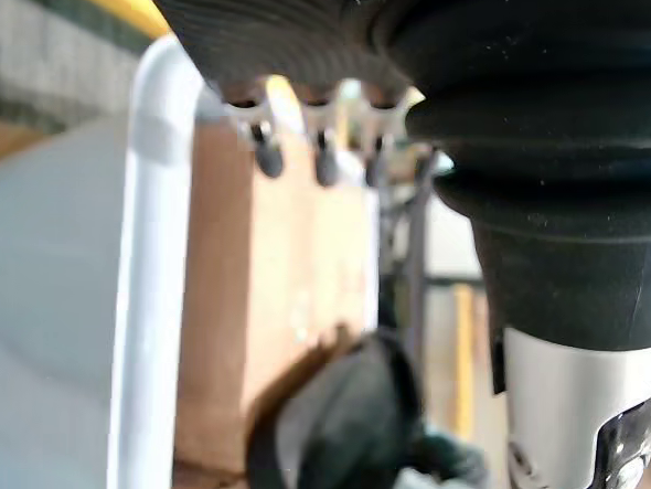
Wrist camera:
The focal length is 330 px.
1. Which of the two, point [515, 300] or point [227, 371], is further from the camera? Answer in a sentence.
Point [227, 371] sits farther back.
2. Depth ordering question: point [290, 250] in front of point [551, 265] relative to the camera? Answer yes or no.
no
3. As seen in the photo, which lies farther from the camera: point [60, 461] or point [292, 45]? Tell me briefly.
Point [60, 461], by depth.
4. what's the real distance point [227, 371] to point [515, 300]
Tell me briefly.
Close to 17.5 centimetres.
